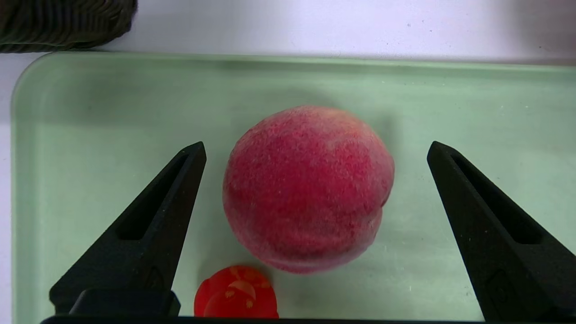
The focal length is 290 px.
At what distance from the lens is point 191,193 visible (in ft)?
0.363

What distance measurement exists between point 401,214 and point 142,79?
176mm

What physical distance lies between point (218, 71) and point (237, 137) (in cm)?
4.2

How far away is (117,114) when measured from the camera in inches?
7.21

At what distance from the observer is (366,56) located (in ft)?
0.552

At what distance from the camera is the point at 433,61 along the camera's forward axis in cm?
16.5

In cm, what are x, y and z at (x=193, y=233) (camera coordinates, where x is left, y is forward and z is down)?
(6.0, 17.9, 4.1)

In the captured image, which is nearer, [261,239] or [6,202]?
[261,239]

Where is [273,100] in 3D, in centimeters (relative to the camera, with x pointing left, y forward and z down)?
(1.0, 17.4, -3.9)

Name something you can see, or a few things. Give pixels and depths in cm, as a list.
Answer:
- peach (308, 188): 9.3 cm

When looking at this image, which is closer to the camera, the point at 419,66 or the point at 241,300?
the point at 241,300

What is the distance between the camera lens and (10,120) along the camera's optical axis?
18.5 centimetres

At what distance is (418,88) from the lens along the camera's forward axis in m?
0.167

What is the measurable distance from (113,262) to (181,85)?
0.133m

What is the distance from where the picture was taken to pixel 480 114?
16.4 centimetres

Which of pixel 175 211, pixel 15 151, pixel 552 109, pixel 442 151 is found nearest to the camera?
pixel 175 211

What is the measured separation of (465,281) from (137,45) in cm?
23.9

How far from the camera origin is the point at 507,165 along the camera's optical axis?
0.162 metres
